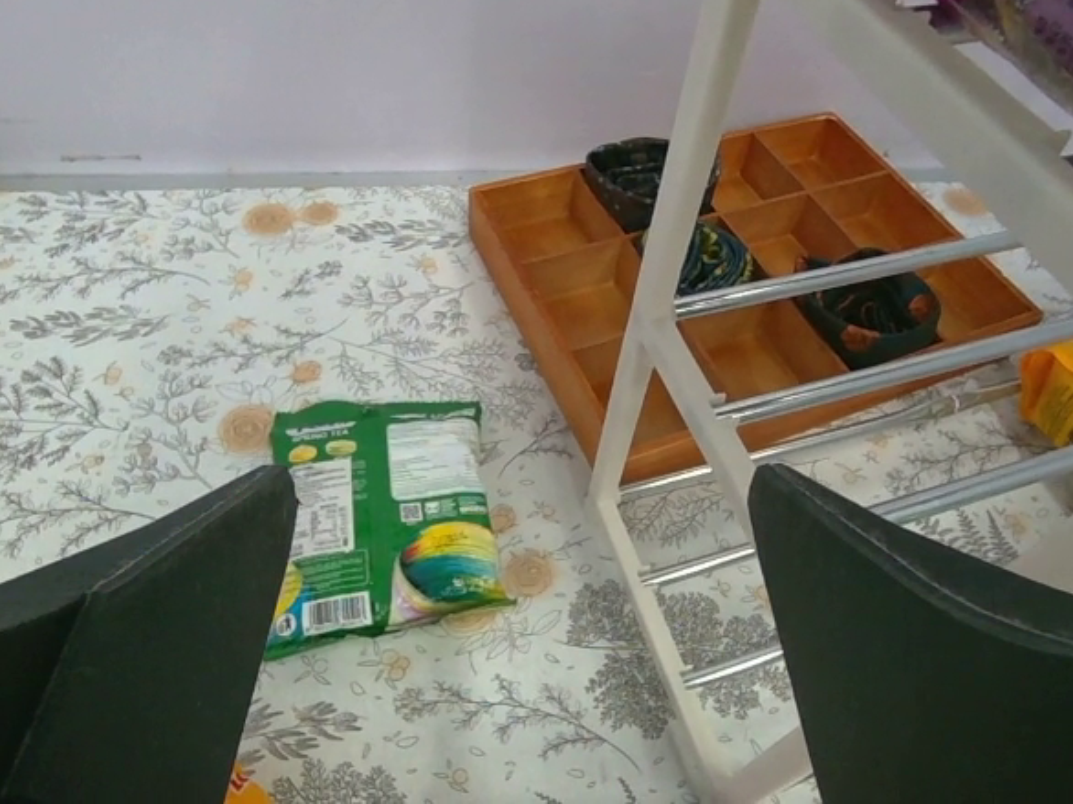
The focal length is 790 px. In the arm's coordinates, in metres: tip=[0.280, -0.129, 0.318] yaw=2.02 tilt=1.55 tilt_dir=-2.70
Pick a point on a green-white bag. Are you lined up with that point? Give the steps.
Green-white bag: pixel (390, 521)
Where the gripper would land if lowered vertically: (482, 797)
Gap right in the picture ≈ -0.059 m
Gap up in the picture ≈ 0.134 m
Picture right, in the arm's axes = (cos(yaw), sin(yaw)) = (cos(2.02), sin(2.02)) = (-0.434, 0.901)
Picture up, in the arm's axes = (-sin(yaw), cos(yaw)) = (-0.901, -0.434)
Move = gap right * picture right + gap up * picture up = -0.059 * (-0.434, 0.901) + 0.134 * (-0.901, -0.434) = (-0.095, -0.111) m
New position = tip + move = (0.280, -0.129) + (-0.095, -0.111) = (0.185, -0.240) m
Distance to move = sqrt((-0.095)^2 + (-0.111)^2) = 0.146 m
Lined up (within 0.02 m)? 0.146 >= 0.02, so no
